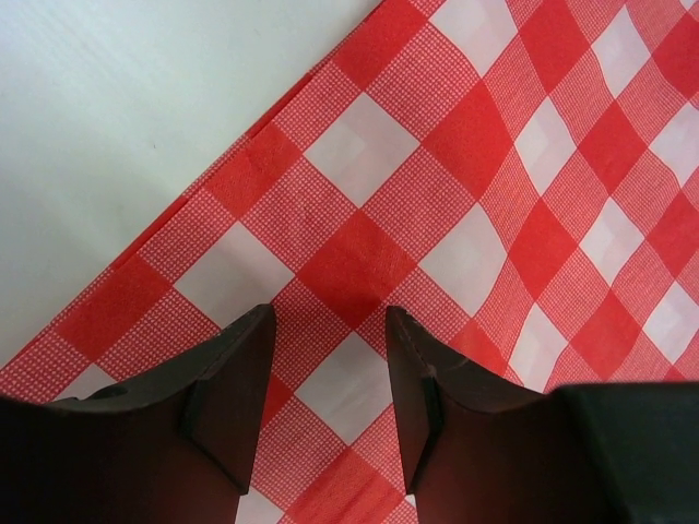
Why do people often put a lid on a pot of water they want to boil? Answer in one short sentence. A lid keeps the heat in, so the water boils sooner.
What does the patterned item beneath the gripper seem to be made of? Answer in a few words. Woven fabric
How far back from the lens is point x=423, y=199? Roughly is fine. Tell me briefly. That's 153mm.
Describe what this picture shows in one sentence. A black gripper is held over a red and white checked cloth lying on a pale surface.
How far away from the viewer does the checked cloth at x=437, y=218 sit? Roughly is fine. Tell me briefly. The camera is 155mm from the checked cloth at x=437, y=218.
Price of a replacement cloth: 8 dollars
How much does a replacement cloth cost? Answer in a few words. 8 dollars
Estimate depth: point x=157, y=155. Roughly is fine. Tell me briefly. 141mm.
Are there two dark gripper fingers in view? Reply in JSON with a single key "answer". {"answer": "yes"}
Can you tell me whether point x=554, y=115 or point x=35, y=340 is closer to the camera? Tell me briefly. Point x=35, y=340 is closest.
